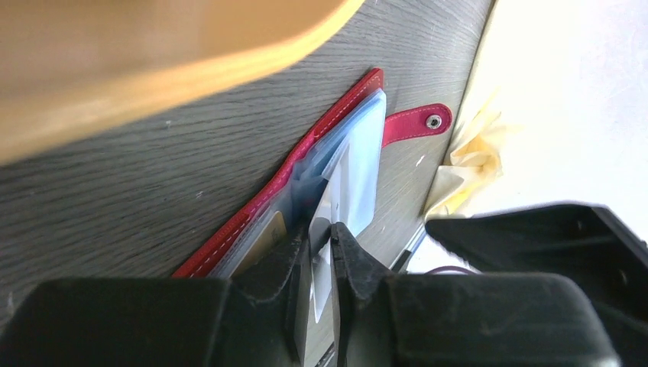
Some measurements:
**Question:** Estimate how far from the lens the tan dish at 153,53 is. (in cm)
**Answer:** 6.3 centimeters

**Question:** I'd like the distance from the camera to the spot at pixel 155,256. (in cm)
**Answer:** 8.6 centimeters

**Question:** Say whether the spot at pixel 96,219 sits closer to the lens than the spot at pixel 274,141 does. (Y/N)
**Answer:** Y

**Question:** How far away from the viewer does the spot at pixel 551,92 sit? (in cm)
**Answer:** 53.8 centimeters

**Question:** Is the spot at pixel 303,264 more distant from the camera than 4.9 centimeters? (Y/N)
**Answer:** Y

**Question:** Tell me the distance between the tan dish at 153,53 and the spot at pixel 134,109. (in cm)
**Answer:** 1.2 centimeters

**Question:** Is the separation between the spot at pixel 134,109 and the camera under 3 centimeters? (Y/N)
**Answer:** N

